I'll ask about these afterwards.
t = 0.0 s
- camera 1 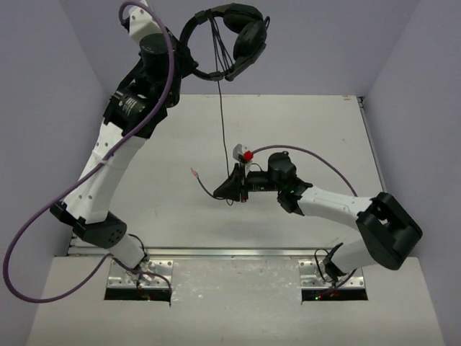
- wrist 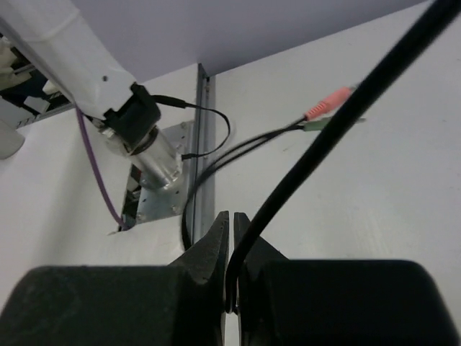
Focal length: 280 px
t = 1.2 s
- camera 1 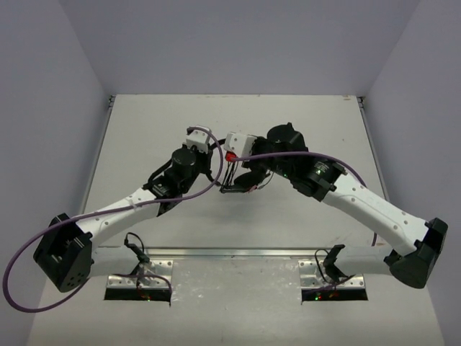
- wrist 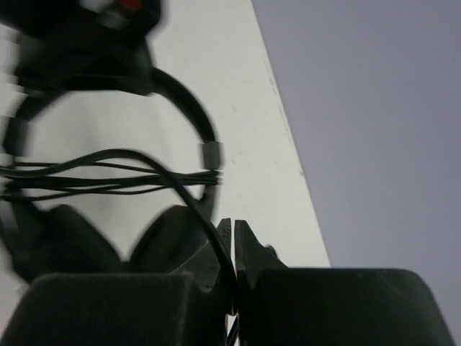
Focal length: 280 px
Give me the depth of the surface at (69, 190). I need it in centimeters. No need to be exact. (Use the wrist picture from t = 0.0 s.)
55
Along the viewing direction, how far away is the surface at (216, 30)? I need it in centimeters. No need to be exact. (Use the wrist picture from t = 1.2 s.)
57
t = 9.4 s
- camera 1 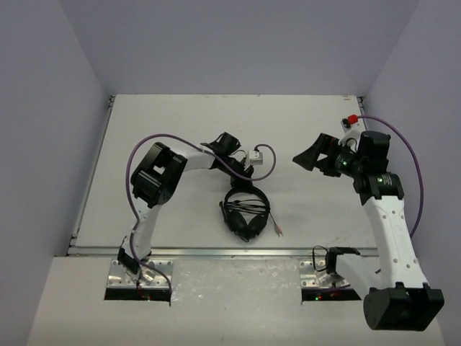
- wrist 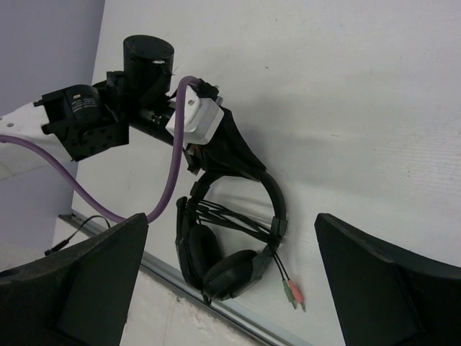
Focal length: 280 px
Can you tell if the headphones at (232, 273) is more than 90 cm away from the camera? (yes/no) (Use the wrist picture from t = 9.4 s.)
no
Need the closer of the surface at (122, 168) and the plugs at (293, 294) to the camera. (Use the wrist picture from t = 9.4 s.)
plugs at (293, 294)
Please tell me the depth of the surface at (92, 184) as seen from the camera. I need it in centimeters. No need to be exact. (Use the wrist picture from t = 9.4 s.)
73
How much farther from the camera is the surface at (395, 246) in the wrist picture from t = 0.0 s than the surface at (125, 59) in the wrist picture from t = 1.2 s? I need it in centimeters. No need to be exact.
13
